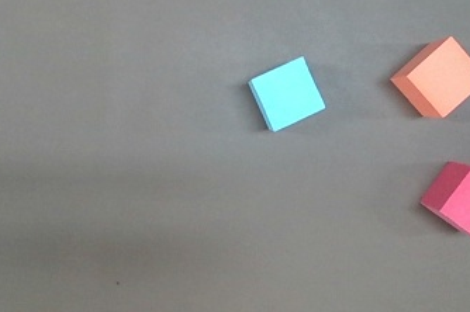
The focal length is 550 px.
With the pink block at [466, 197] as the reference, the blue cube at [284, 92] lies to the left in the picture.
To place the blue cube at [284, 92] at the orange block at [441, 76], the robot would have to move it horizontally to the right in the image.
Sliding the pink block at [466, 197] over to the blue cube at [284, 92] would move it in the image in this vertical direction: up.
